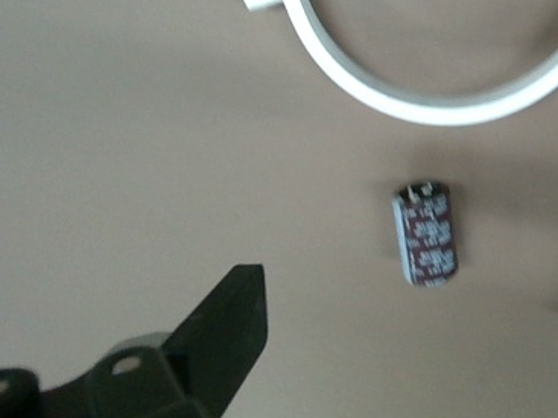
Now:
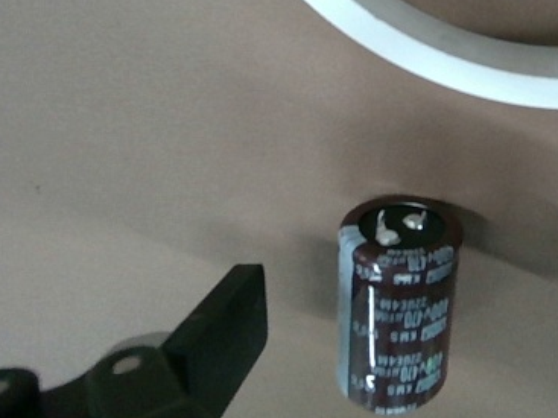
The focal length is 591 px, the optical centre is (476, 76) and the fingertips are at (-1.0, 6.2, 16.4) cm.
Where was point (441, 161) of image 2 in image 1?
[434, 159]
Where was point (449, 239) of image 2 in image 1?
[443, 193]
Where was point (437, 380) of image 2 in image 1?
[453, 265]
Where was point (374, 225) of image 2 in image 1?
[407, 193]
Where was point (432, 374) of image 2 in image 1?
[449, 262]
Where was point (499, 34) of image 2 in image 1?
[449, 93]
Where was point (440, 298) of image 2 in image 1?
[443, 221]
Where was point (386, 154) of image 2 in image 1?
[407, 162]
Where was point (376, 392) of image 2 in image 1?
[424, 275]
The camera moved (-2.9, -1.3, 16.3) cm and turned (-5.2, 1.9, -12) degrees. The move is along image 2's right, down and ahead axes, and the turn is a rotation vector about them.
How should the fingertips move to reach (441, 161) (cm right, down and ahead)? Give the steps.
Same point in image 1: (434, 159)
Lens distortion: small
Corrected for the turn = (434, 159) rotated by (5.2, -1.9, 12) degrees = (404, 93)
Disparity in y = 93 - 161 = -68 px
Pixels from centre = 93 - 76 = 17 px
Depth = (focal length * move down - pixels from centre * move ahead) / disparity = (591 * (-1.3) - 17 * 16.3) / (-68) = (-768.3 - 277.1) / (-68) = -1045.4 / (-68) = 15.4 cm
Right of the camera = (x - centre x) * depth / focal length = (441 - 476) * 15.4 / 591 = -0.9 cm
Down from the camera = (y - centre y) * depth / focal length = (161 - 76) * 15.4 / 591 = 2.2 cm
From the fingertips = (right, down, depth) - fingertips = (-0.9, 2.2, 15.4) - (-1.0, 6.2, 16.4) = (0.1, -4.0, -1.0) cm
Between the fingers? no
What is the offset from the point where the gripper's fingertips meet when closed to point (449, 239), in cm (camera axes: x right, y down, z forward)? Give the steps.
Same point in image 1: (443, 193)
Lens distortion: small
Corrected for the turn = (443, 193) rotated by (5.2, -1.9, 12) degrees = (406, 127)
Disparity in y = 127 - 239 = -112 px
Pixels from centre = 127 - 76 = 51 px
Depth = (focal length * move down - pixels from centre * move ahead) / disparity = (591 * (-1.3) - 51 * 16.3) / (-112) = (-768.3 - 831.3) / (-112) = -1599.6 / (-112) = 14.3 cm
Right of the camera = (x - centre x) * depth / focal length = (449 - 476) * 14.3 / 591 = -0.7 cm
Down from the camera = (y - centre y) * depth / focal length = (239 - 76) * 14.3 / 591 = 3.9 cm
From the fingertips = (right, down, depth) - fingertips = (-0.7, 3.9, 14.3) - (-1.0, 6.2, 16.4) = (0.3, -2.3, -2.1) cm
Between the fingers? no
